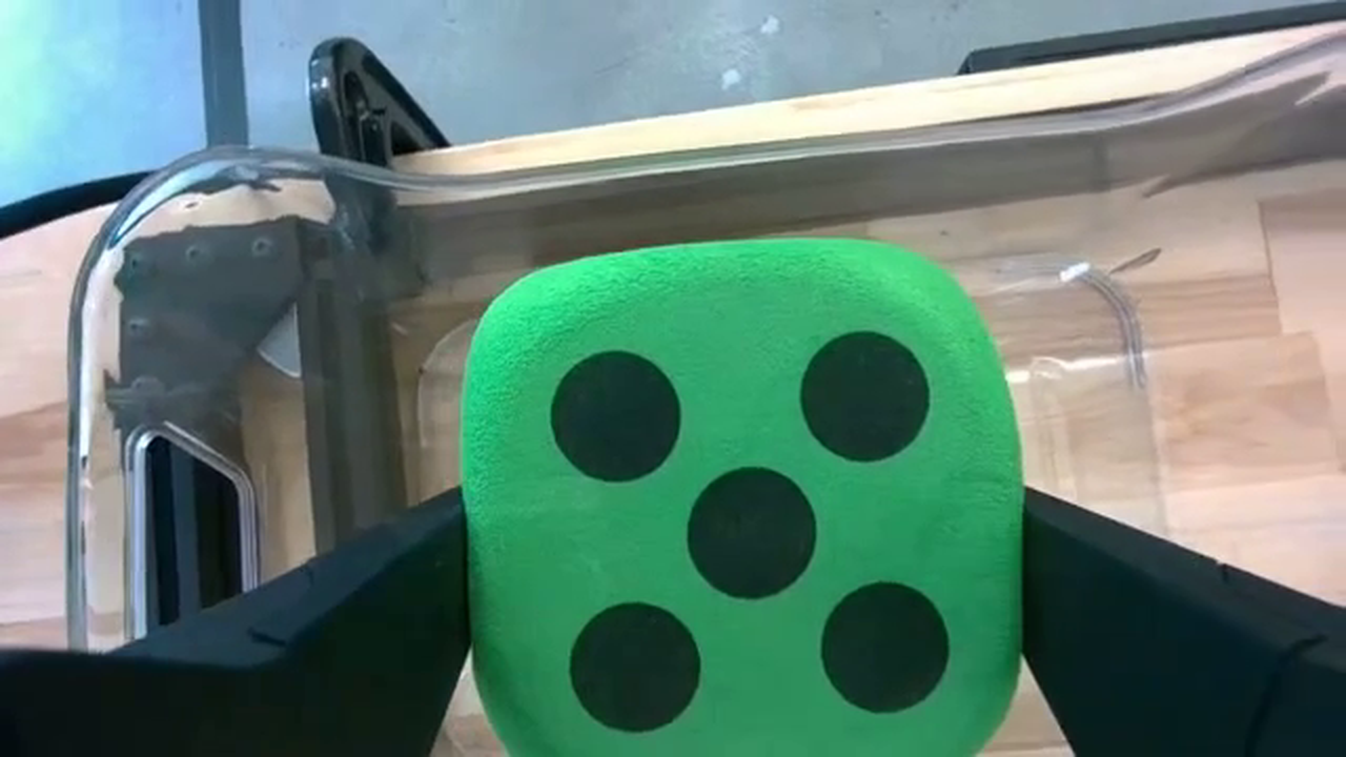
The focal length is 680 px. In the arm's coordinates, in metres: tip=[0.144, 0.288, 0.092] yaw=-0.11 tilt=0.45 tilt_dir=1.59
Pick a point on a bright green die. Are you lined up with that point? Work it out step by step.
Bright green die: pixel (741, 497)
Spot straight below the gripper: (742, 503)
Offset right in the image ≈ 0.000 m
Offset up in the image ≈ 0.003 m
Image right, in the arm's axes = (cos(yaw), sin(yaw)) = (cos(-0.11), sin(-0.11)) = (0.994, -0.110)
Image up, in the arm's axes = (-sin(yaw), cos(yaw)) = (0.110, 0.994)
Move = offset right · image right + offset up · image up = 0.000 · (0.994, -0.110) + 0.003 · (0.110, 0.994) = (0.000, 0.003) m
New position = tip + move = (0.144, 0.288) + (0.000, 0.003) = (0.144, 0.291) m
Length of the move = √(0.000² + 0.003²) = 0.003 m
Lined up (within 0.02 m)? 0.003 < 0.02, so yes
